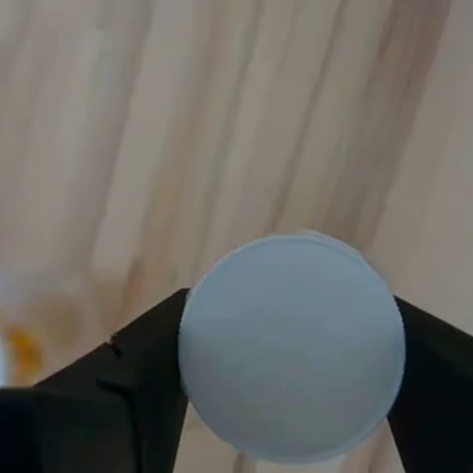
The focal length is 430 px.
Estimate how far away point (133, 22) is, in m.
0.22
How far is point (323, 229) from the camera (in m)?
0.21
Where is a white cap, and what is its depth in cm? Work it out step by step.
Position in the image: (293, 343)
Edges: (179, 348), (405, 348)
Size in the image = 405 − 179 = 226 px
Real size ≈ 4.3 cm
Distance = focal length × real size ÷ size in the image = 430 × 4.3 ÷ 226 = 8.2 cm
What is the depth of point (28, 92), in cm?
22.3
